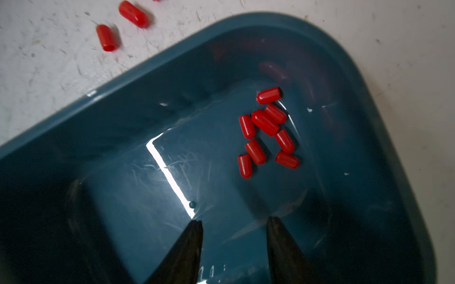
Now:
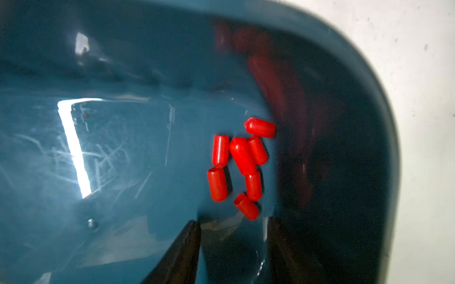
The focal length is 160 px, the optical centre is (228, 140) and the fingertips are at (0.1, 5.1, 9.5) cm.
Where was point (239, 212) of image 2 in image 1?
[283, 166]
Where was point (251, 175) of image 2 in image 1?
[278, 133]
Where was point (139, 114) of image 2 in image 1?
[191, 128]
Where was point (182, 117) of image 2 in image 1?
[215, 117]
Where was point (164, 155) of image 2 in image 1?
[214, 147]
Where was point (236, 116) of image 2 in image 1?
[249, 96]
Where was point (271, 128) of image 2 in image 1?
[276, 91]
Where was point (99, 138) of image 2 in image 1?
[177, 151]
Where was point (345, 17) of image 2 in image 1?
out of view
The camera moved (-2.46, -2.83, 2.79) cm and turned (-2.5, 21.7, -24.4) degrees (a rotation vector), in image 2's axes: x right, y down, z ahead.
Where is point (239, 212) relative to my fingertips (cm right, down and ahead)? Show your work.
In image 1: (283, 166)
Lens distortion: small
With the camera's turn undone = (283, 166) rotated by (2.5, -21.7, 24.4) degrees = (209, 165)
Shift in y = 165 - 212 = -47 px
Pixels from centre = 165 - 140 = 25 px
Depth = (focal length × move down - pixels from centre × move ahead) / shift = (160 × (-2.83) - 25 × 2.79) / (-47) = (-452.8 - 69.75) / (-47) = -522.55 / (-47) = 11.1 cm
Right of the camera ≈ 0.7 cm
Down from the camera ≈ 4.7 cm
Offset = (right, down, depth) - fingertips = (0.7, 4.7, 11.1) - (0.1, 5.1, 9.5) = (0.6, -0.4, 1.6) cm
Would closing now pinch that exact spot? no
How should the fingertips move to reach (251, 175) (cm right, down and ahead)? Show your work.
In image 1: (278, 133)
Lens distortion: small
With the camera's turn undone = (278, 133) rotated by (2.5, -21.7, 24.4) degrees = (218, 134)
Shift in y = 134 - 175 = -41 px
Pixels from centre = 134 - 140 = -6 px
Depth = (focal length × move down - pixels from centre × move ahead) / shift = (160 × (-2.83) - (-6) × 2.79) / (-41) = (-452.8 - (-16.74)) / (-41) = -436.06 / (-41) = 10.6 cm
Right of the camera = (x - centre x) × depth / focal length = (251 - 228) × 10.6 / 160 = 1.5 cm
Down from the camera = (y - centre y) × depth / focal length = (175 - 140) × 10.6 / 160 = 2.3 cm
Offset = (right, down, depth) - fingertips = (1.5, 2.3, 10.6) - (0.1, 5.1, 9.5) = (1.4, -2.8, 1.1) cm
Would closing now pinch that exact spot? no
